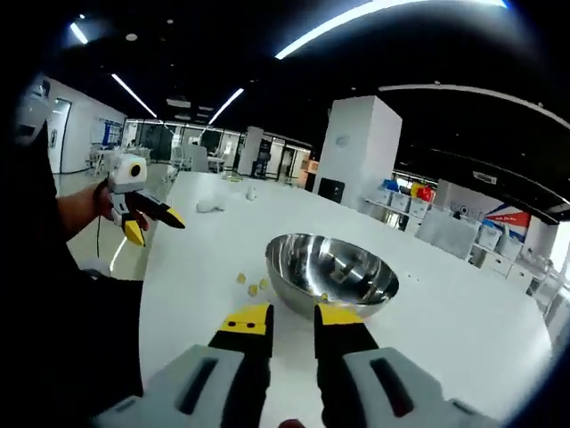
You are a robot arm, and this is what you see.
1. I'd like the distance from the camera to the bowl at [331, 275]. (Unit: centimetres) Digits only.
30.4
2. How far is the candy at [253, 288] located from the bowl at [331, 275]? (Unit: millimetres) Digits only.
135
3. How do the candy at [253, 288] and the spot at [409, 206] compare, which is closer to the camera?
candy at [253, 288]
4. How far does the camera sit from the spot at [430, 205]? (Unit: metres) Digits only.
1.948
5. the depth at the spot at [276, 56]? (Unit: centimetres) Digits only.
205.5
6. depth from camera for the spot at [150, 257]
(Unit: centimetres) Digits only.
28.3
